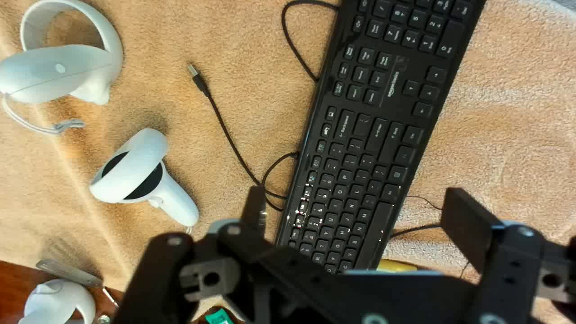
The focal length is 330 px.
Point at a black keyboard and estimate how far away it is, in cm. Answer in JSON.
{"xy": [398, 42], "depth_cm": 33.0}
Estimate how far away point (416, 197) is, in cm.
41.7
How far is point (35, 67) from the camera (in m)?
0.28
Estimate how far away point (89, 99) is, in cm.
35.5
